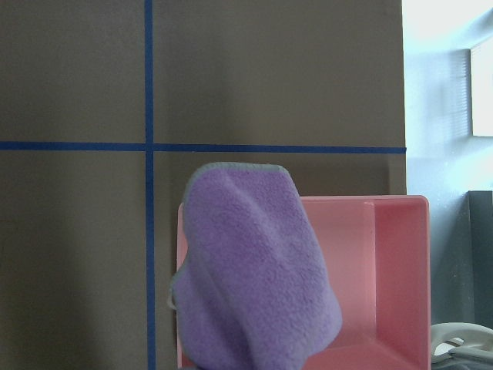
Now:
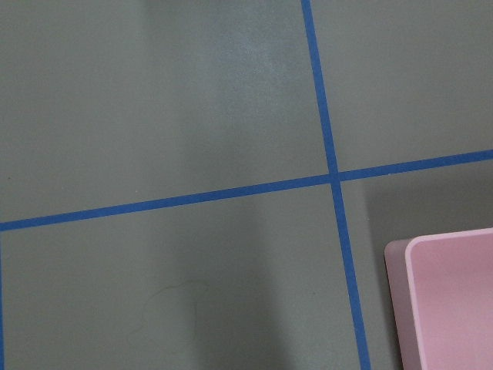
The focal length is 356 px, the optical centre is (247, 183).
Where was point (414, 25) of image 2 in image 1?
[231, 38]
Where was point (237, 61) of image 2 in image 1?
[76, 25]
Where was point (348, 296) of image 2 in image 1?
[145, 243]
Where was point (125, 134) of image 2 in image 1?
out of view
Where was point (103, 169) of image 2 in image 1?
out of view
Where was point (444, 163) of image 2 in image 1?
[234, 150]
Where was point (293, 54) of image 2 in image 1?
[130, 34]
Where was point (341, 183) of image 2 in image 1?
[154, 152]
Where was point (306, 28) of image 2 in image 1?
[145, 14]
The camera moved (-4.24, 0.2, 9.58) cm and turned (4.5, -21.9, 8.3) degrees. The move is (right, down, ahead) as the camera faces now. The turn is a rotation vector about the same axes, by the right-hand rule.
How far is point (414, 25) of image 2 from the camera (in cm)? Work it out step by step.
Same point in image 1: (231, 38)
Lens distortion: small
Corrected for the turn = (231, 38) rotated by (-4.5, 21.9, -8.3) degrees = (350, 58)
Shift in x = 350 - 414 = -64 px
Pixels from centre = 350 - 247 = 103 px
Depth = (focal length * move right - pixels from centre * move ahead) / shift = (356 * (-4.24) - 103 * 9.58) / (-64) = (-1509.44 - 986.74) / (-64) = -2496.18 / (-64) = 39.0 cm
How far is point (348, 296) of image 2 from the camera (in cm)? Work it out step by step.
Same point in image 1: (145, 243)
Lens distortion: small
Corrected for the turn = (145, 243) rotated by (-4.5, 21.9, -8.3) degrees = (295, 274)
Shift in x = 295 - 348 = -53 px
Pixels from centre = 295 - 247 = 48 px
Depth = (focal length * move right - pixels from centre * move ahead) / shift = (356 * (-4.24) - 48 * 9.58) / (-53) = (-1509.44 - 459.84) / (-53) = -1969.28 / (-53) = 37.2 cm
